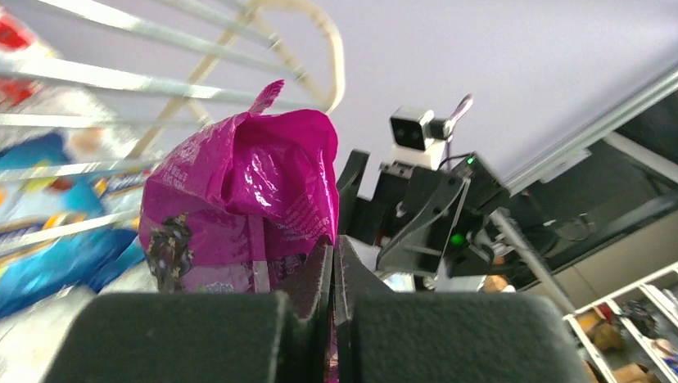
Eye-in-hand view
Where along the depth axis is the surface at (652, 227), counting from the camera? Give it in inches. Looks like 137.1 inches.
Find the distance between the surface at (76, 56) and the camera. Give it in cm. 69.4 centimetres from the camera.
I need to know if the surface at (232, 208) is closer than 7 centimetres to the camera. No.
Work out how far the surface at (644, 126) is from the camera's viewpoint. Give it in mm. It's about 3588 millimetres away.
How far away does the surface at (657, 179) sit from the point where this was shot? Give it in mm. 3473 millimetres, roughly.
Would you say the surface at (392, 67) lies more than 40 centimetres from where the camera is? Yes.
